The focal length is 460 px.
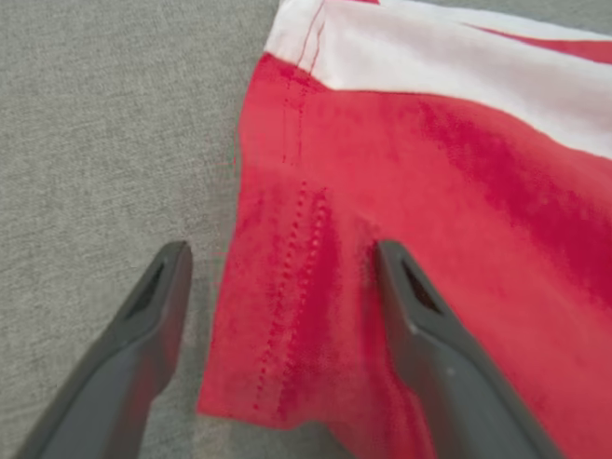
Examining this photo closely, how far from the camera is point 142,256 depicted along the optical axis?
0.412 ft

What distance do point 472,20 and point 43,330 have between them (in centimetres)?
16.0

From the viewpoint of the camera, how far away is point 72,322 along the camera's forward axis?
0.385 ft

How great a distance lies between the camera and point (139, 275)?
0.406 ft

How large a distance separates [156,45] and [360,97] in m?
0.079

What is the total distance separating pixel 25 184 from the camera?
13.3 cm

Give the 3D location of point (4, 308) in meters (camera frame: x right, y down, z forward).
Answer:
(-0.078, 0.021, 0.118)

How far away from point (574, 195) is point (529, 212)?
0.038 ft

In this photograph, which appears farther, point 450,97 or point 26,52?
point 26,52

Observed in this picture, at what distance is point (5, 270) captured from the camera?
0.122 meters

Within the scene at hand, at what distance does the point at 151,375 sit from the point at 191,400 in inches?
1.44

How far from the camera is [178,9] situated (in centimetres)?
17.1

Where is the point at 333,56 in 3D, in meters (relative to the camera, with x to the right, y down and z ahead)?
(0.009, -0.056, 0.145)

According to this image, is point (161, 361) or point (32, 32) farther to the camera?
point (32, 32)

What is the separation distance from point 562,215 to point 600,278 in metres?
0.017

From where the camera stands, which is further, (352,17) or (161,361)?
(352,17)

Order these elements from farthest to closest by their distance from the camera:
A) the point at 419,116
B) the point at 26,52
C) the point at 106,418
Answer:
the point at 26,52, the point at 419,116, the point at 106,418

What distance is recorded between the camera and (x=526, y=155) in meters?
0.122

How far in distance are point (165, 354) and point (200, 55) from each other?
114 mm

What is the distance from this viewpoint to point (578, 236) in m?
0.116

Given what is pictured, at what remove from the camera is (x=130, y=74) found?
154 mm

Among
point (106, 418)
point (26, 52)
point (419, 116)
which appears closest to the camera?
point (106, 418)

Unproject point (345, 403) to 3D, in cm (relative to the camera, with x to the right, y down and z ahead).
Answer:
(0.8, 3.6, 9.9)
